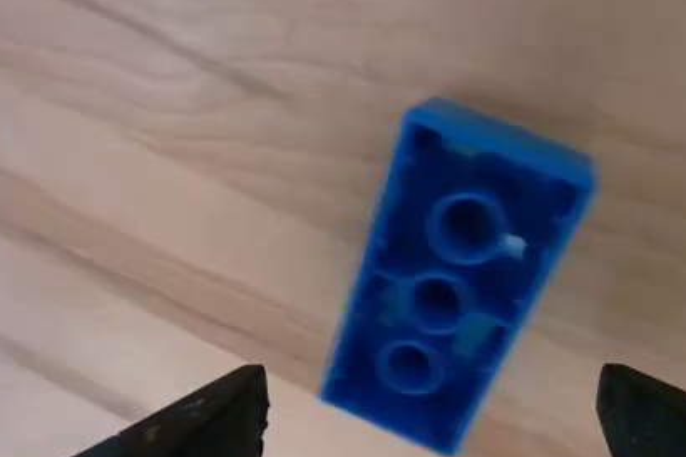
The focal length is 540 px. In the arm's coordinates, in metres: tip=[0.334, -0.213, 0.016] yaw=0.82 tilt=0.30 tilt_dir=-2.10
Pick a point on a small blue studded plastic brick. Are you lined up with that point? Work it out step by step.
Small blue studded plastic brick: pixel (491, 189)
Going straight down, the gripper lands at: (448, 379)
Offset right in the picture ≈ 0.006 m
Offset up in the picture ≈ 0.040 m
Picture right, in the arm's axes = (cos(yaw), sin(yaw)) = (cos(0.82), sin(0.82)) = (0.682, 0.731)
Picture up, in the arm's axes = (-sin(yaw), cos(yaw)) = (-0.731, 0.682)
Move = offset right * picture right + offset up * picture up = 0.006 * (0.682, 0.731) + 0.040 * (-0.731, 0.682) = (-0.025, 0.032) m
Goal = tip + move = (0.334, -0.213) + (-0.025, 0.032) = (0.309, -0.181) m
Distance to move = sqrt((-0.025)^2 + 0.032^2) = 0.041 m
Lined up (within 0.02 m)? 0.041 >= 0.02, so no
